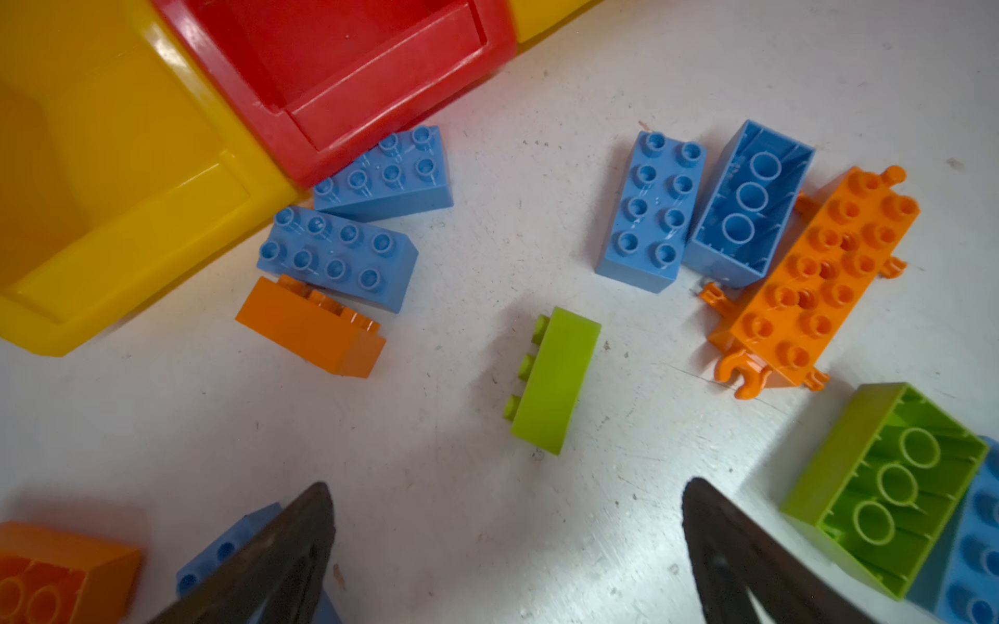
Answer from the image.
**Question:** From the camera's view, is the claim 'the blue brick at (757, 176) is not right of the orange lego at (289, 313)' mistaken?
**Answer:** yes

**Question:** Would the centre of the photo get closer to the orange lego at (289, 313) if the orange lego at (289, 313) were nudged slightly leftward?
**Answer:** no

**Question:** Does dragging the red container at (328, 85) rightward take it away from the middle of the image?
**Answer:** no

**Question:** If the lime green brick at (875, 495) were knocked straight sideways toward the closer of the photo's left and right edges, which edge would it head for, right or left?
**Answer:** right

